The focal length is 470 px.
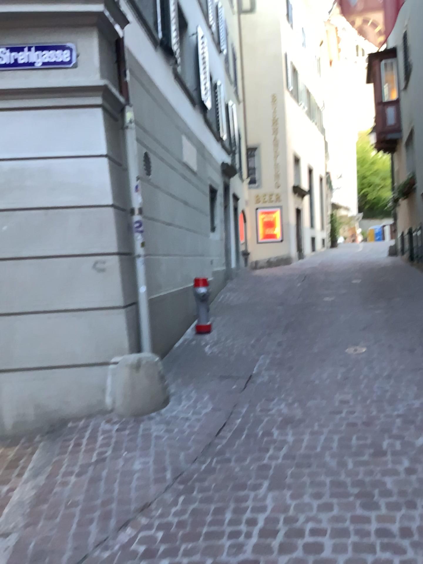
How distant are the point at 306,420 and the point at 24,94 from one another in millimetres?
3400

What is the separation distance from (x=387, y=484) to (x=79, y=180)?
10.3 feet

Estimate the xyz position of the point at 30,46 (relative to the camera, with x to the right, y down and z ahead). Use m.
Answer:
(-1.48, -1.89, 3.88)

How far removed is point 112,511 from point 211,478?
599 mm

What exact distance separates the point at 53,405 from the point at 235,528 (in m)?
2.19

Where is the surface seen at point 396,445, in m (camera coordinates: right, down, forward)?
(1.15, 1.05, 2.92)

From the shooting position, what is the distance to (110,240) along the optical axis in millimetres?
4000

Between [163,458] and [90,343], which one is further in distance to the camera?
[90,343]

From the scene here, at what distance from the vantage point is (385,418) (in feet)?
10.9

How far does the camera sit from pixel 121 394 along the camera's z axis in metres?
3.78

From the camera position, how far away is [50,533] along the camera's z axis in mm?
2512

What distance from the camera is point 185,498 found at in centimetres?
266

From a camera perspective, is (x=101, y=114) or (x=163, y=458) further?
(x=101, y=114)

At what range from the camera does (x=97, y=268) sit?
3.99 metres

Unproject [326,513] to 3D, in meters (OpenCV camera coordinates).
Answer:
(0.57, 1.17, 2.33)

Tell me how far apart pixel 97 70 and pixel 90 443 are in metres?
3.05

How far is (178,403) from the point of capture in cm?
410

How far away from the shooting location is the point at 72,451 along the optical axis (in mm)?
3393

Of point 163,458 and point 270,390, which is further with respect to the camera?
point 270,390

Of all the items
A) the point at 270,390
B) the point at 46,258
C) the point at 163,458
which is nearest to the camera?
the point at 163,458

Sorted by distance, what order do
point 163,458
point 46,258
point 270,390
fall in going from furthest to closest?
point 270,390 > point 46,258 > point 163,458

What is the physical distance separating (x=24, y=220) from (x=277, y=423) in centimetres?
261

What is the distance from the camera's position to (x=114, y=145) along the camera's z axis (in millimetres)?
4117
